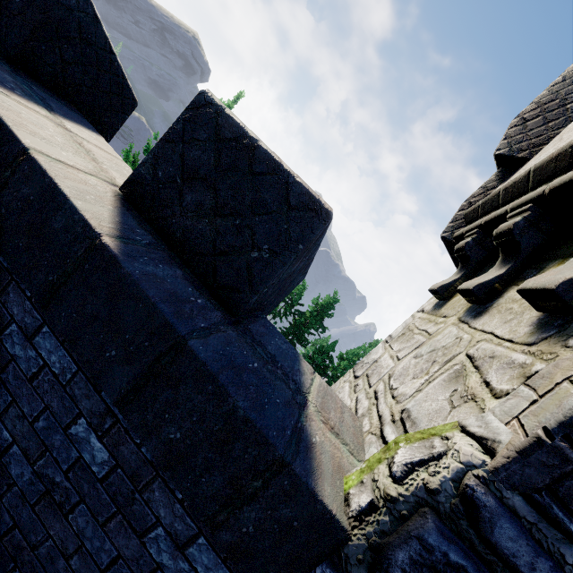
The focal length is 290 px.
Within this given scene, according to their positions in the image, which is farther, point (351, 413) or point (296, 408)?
point (351, 413)

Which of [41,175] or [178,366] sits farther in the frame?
[41,175]

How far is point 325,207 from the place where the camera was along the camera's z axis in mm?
1861

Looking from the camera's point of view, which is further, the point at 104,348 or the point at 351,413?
the point at 351,413

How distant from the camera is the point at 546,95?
4.11m

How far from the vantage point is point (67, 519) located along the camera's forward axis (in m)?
1.49

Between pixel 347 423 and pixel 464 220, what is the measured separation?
357 cm

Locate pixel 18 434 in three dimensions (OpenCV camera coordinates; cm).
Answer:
(-146, 81, 156)

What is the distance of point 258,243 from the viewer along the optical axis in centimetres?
194

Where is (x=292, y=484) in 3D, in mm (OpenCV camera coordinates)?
(25, 858, 1239)

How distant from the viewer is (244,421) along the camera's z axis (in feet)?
4.22

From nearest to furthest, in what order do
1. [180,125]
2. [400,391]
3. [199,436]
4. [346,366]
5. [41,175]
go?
[199,436] → [41,175] → [180,125] → [400,391] → [346,366]

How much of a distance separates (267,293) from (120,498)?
4.71 ft

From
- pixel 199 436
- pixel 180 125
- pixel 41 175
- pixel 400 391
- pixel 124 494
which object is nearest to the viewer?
pixel 199 436

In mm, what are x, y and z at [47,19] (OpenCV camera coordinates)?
(-2043, -2288, 2453)

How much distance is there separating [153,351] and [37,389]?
75 cm

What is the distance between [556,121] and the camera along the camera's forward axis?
3.79 m

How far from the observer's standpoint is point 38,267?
1.54 m

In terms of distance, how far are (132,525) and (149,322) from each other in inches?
39.3

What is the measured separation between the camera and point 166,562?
1.37 m

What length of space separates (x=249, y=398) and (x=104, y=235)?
3.67 feet

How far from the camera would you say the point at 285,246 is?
6.24ft

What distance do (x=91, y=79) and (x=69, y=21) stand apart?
1.62 ft
